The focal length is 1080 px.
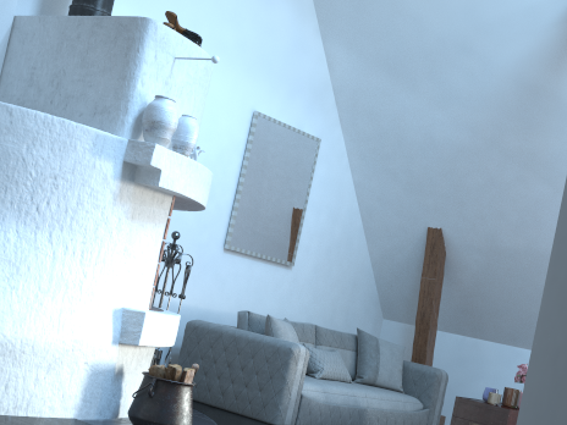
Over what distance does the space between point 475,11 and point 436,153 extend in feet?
4.73

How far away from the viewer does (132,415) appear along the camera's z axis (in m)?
6.14

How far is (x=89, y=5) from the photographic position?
7036mm

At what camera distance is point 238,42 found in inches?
350

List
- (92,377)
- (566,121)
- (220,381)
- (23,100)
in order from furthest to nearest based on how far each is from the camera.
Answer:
1. (566,121)
2. (220,381)
3. (23,100)
4. (92,377)

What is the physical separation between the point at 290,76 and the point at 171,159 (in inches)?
135

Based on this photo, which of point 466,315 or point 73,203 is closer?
point 73,203

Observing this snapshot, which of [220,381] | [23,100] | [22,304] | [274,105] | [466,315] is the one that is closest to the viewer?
[22,304]

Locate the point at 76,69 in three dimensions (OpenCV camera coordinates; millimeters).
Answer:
(-1238, -857, 6456)

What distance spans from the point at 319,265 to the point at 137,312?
409cm

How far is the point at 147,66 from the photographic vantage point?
20.5 ft

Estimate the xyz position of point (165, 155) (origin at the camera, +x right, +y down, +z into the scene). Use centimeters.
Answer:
(-67, -32, 617)

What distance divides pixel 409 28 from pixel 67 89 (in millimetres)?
3645

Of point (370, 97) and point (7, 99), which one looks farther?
point (370, 97)

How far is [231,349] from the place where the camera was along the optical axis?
8113 mm

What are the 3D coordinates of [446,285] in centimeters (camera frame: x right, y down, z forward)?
(155, 69, 1036)

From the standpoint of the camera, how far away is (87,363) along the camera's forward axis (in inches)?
236

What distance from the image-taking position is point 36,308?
5658 millimetres

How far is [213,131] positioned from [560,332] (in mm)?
6337

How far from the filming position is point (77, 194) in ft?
19.4

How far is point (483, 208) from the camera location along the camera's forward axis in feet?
31.6

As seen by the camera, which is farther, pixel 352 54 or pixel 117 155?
pixel 352 54

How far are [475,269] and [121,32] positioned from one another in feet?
16.0
